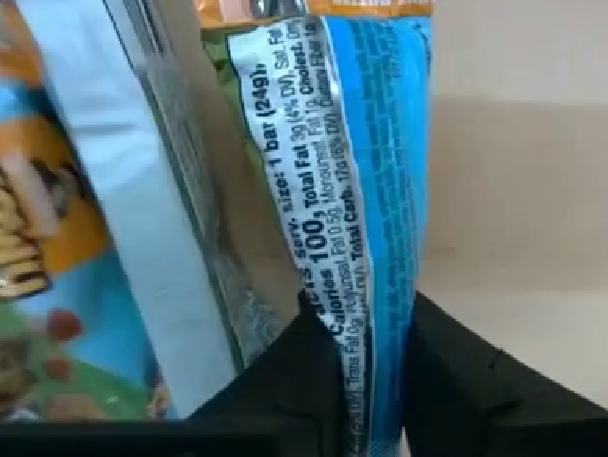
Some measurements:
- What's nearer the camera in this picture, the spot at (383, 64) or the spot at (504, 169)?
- The spot at (383, 64)
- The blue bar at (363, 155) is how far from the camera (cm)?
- About 7.7 centimeters
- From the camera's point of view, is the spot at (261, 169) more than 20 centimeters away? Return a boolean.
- False
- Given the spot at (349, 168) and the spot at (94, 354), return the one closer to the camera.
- The spot at (349, 168)
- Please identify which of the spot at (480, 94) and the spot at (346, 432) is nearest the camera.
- The spot at (346, 432)
